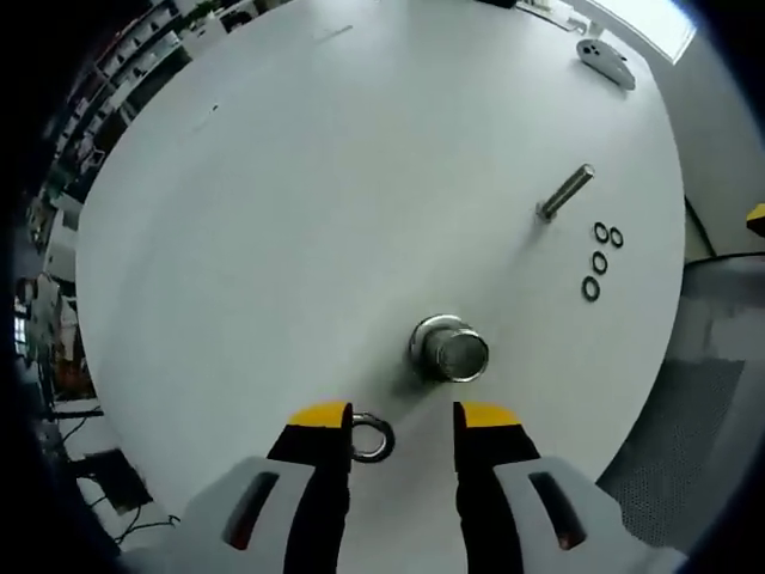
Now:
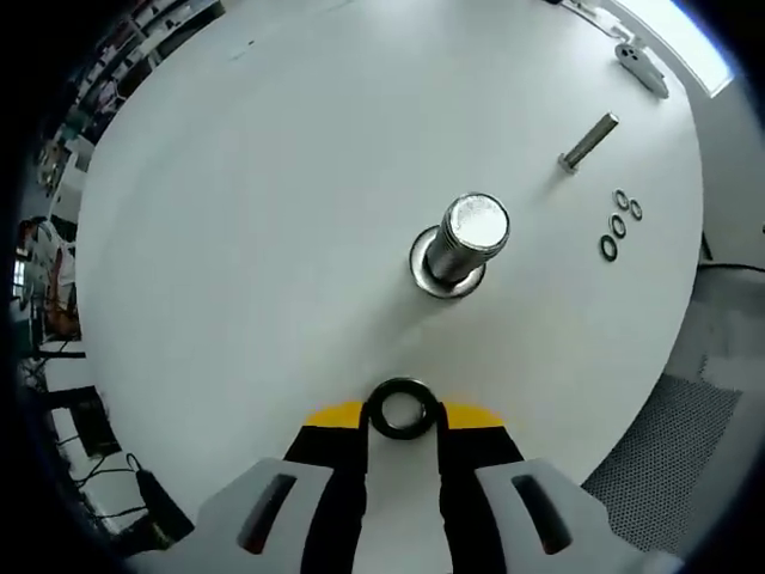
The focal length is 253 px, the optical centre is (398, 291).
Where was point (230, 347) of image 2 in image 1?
[263, 429]
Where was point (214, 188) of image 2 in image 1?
[214, 282]
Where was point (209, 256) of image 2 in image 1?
[226, 350]
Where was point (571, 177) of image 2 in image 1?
[549, 226]
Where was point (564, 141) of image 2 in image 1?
[540, 184]
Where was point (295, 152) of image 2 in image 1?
[286, 244]
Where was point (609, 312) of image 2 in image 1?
[594, 346]
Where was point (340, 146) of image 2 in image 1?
[327, 236]
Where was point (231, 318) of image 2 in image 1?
[260, 405]
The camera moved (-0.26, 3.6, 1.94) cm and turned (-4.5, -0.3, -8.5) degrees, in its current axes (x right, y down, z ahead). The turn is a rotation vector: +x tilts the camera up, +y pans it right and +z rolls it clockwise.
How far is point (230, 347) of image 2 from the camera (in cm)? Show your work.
Same point in image 1: (263, 429)
Lens distortion: too large to triangulate
Depth ≈ 12.9 cm
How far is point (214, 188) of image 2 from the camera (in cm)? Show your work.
Same point in image 1: (214, 282)
Lens distortion: too large to triangulate
Depth ≈ 14.0 cm
